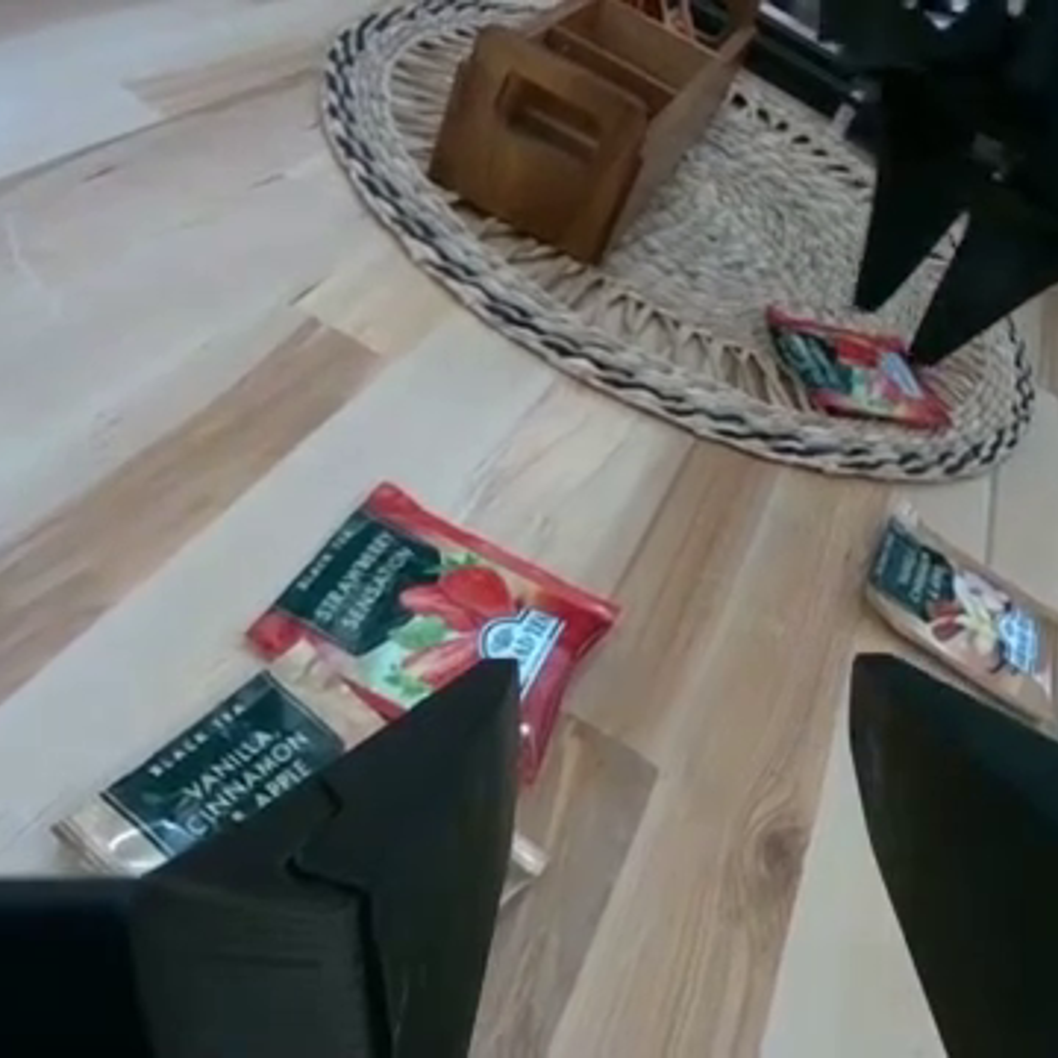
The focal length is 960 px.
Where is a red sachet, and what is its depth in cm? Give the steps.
Pixel: (412, 601)
Edge pixels: (313, 564), (561, 692)
Apparent size = √((561 - 313)² + (692 - 564)²) = 279 px
Real size ≈ 7.2 cm
Depth = focal length × real size / apparent size = 960 × 7.2 / 279 = 24.8 cm
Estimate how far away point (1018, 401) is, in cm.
47.8
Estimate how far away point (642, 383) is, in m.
0.36
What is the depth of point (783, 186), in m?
0.53
